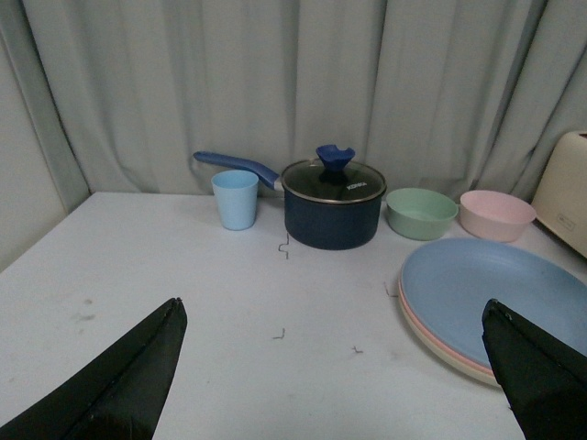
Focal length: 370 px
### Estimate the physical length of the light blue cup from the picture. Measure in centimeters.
10.2 centimeters

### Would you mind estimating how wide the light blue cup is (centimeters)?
6.4 centimeters

